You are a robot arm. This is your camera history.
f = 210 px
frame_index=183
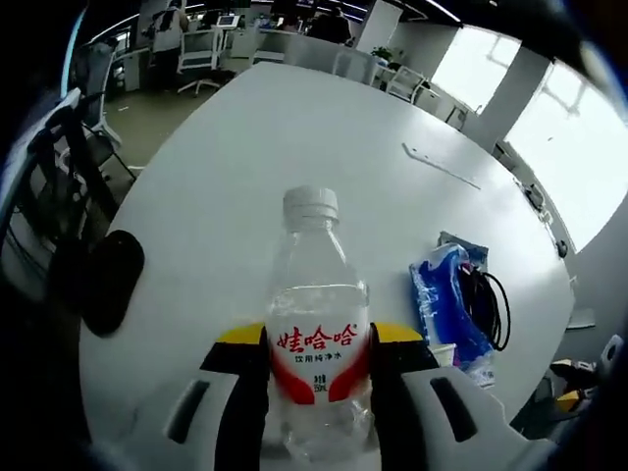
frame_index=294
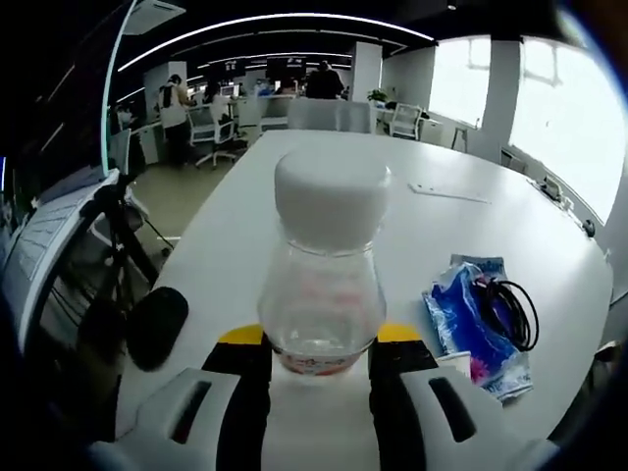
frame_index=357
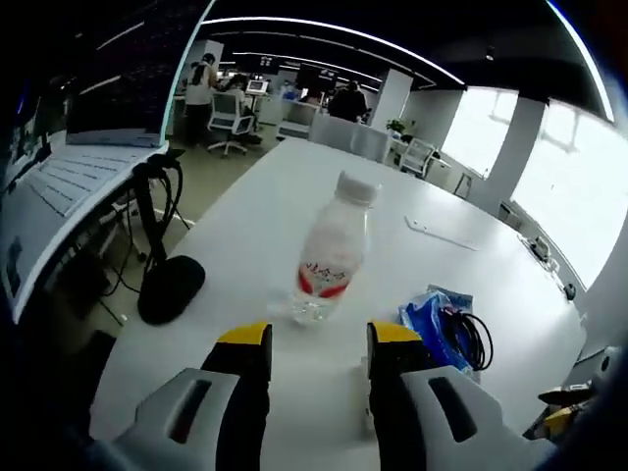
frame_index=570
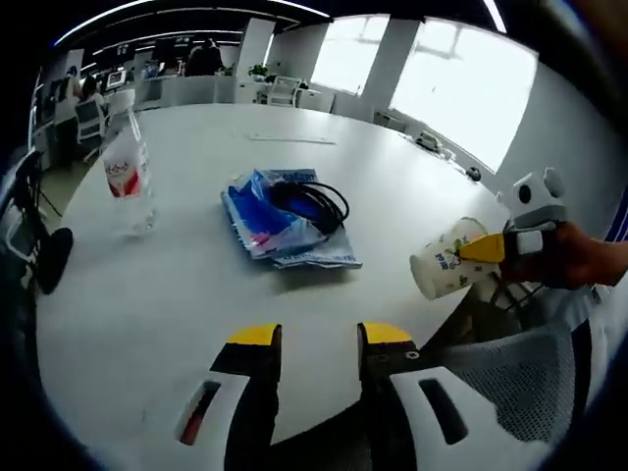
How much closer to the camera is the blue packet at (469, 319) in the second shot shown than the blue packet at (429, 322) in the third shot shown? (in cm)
7.2 cm.
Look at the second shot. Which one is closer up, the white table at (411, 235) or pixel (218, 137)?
The white table at (411, 235).
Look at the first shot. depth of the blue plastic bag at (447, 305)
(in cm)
Around 17.4 cm.
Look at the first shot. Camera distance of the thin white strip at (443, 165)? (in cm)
Around 44.3 cm.
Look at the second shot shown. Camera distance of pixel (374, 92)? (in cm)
Around 300.2 cm.
